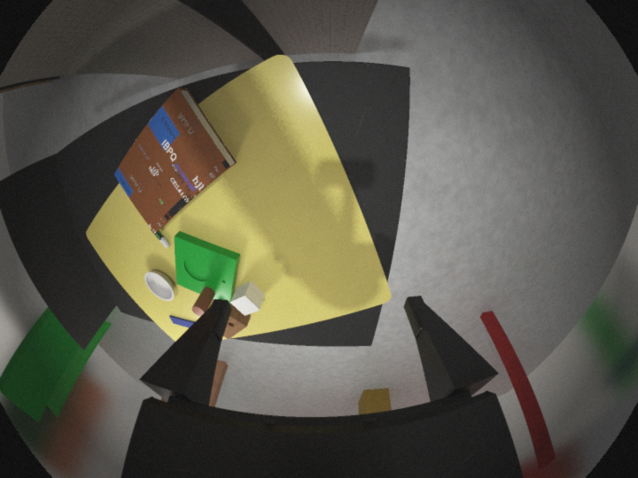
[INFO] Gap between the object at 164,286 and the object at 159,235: 70 mm
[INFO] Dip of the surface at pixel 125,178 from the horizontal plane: 0 deg
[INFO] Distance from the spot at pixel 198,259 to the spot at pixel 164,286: 153 mm
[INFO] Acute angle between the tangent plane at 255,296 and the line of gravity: 0 deg
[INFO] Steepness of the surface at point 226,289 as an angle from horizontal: 1 deg
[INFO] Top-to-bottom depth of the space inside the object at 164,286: 15 mm
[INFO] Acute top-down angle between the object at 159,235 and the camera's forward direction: 38 deg
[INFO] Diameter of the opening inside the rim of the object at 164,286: 68 mm
